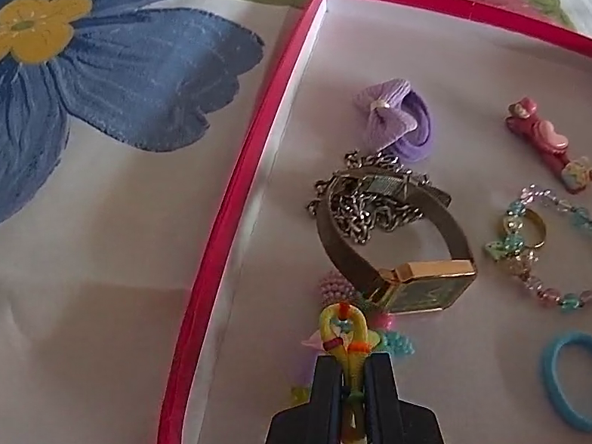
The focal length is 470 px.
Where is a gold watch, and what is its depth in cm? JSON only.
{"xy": [412, 287], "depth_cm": 15.2}
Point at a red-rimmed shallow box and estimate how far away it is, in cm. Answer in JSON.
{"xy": [471, 59], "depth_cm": 26.5}
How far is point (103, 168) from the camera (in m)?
0.17
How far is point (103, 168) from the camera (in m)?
0.17
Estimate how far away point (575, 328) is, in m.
0.18
